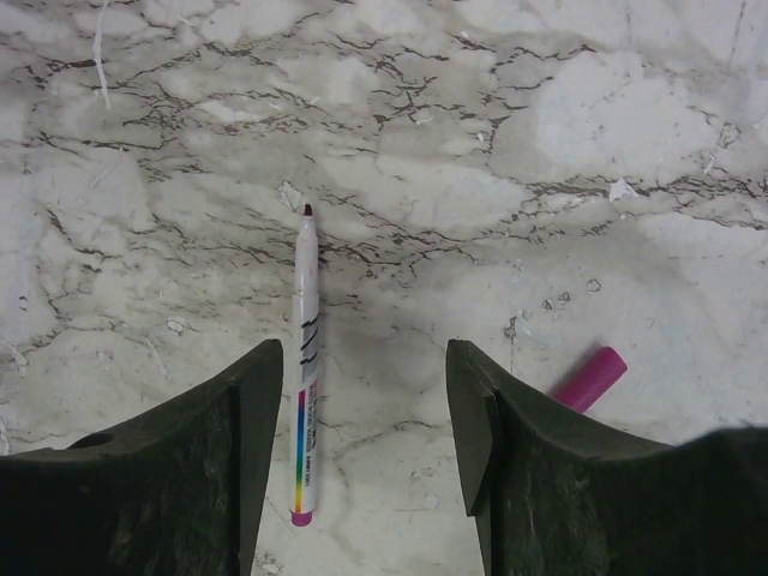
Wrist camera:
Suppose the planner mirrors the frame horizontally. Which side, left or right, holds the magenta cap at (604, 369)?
Left
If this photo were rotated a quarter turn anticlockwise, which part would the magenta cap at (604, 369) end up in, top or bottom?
Top
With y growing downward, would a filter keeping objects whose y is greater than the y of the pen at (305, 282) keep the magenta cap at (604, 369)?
Yes
